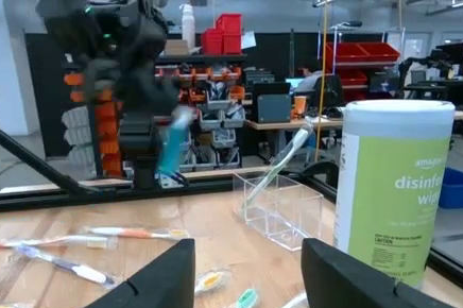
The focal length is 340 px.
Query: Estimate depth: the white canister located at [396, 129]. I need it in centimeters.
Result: Somewhere near 32.6 cm.
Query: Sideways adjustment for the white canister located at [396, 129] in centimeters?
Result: I'd say 16.3 cm to the right.
